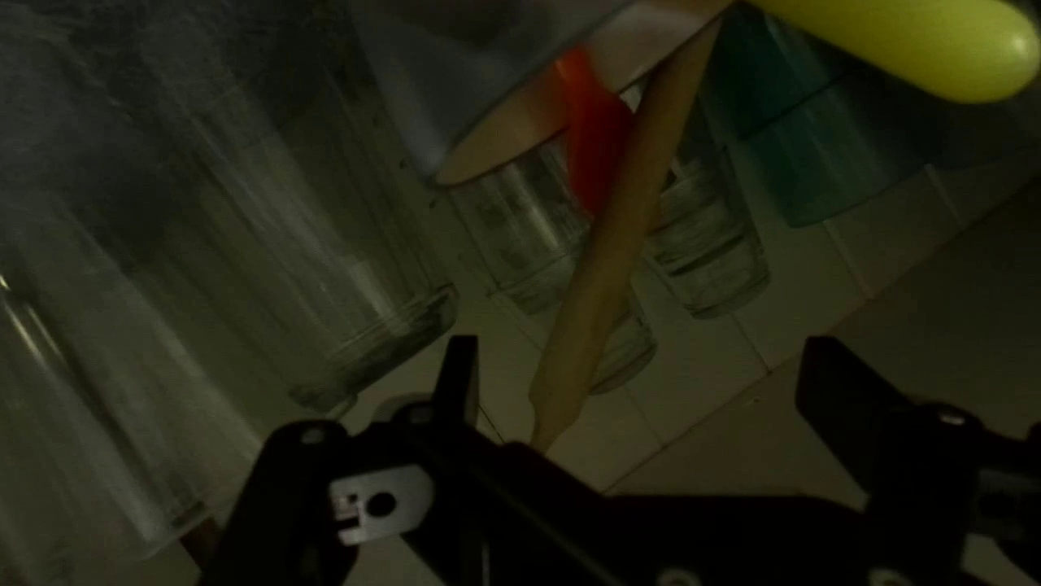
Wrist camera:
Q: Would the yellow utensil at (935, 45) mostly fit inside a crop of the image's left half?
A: no
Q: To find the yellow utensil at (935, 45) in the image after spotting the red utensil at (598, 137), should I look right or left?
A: right
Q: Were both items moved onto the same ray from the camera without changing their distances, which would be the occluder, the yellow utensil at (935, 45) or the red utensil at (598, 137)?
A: the yellow utensil
